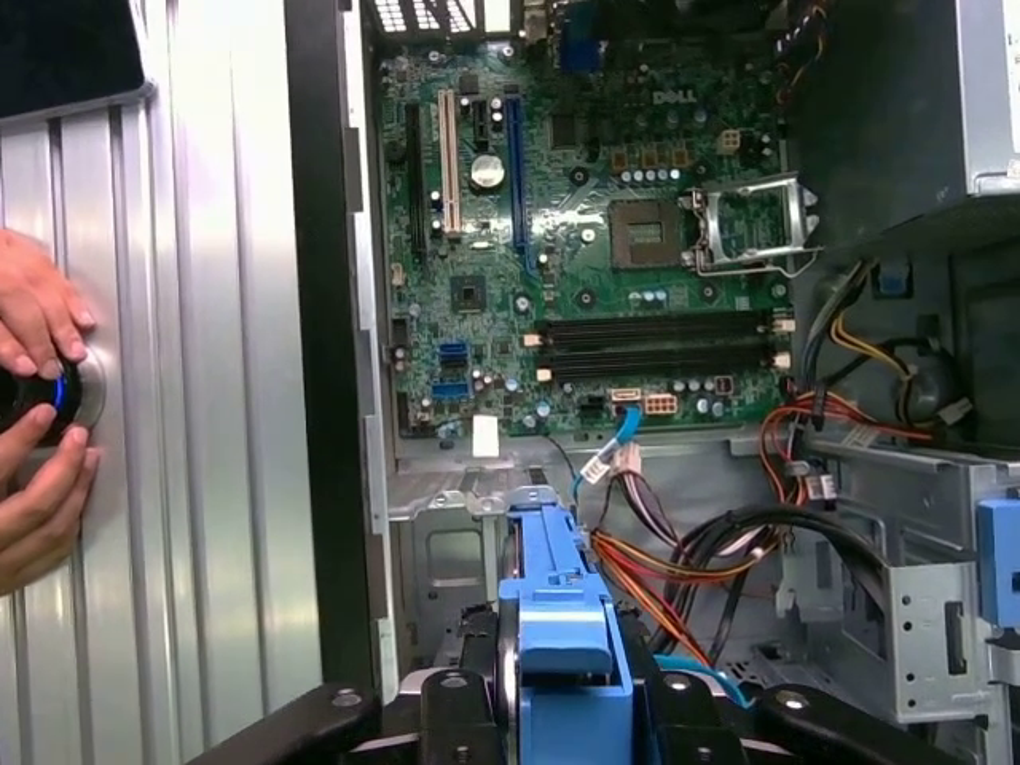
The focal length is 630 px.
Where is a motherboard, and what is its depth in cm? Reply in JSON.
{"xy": [553, 303], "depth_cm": 38.7}
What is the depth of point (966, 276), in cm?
38.4
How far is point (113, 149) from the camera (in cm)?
40.4
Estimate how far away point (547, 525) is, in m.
0.19
